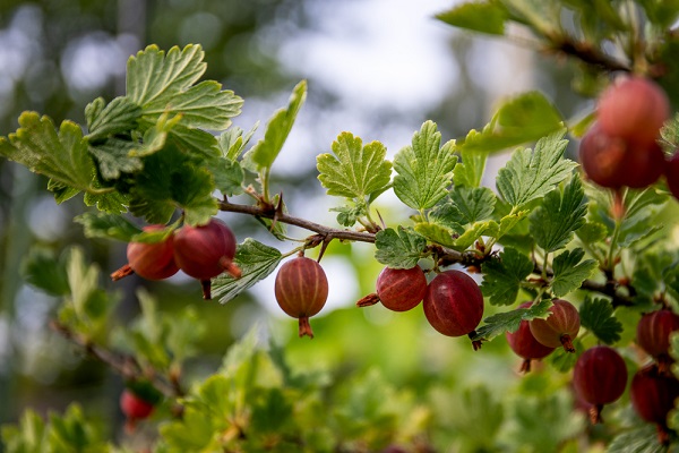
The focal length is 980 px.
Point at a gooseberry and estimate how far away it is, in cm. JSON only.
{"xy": [454, 304], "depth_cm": 28.4}
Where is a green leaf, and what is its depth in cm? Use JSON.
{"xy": [515, 125], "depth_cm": 23.5}
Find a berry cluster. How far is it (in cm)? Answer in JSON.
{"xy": [183, 255], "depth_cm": 27.2}
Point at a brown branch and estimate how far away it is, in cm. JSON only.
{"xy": [297, 222], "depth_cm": 28.9}
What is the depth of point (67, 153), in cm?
27.8
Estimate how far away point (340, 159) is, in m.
0.303
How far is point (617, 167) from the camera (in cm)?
22.7
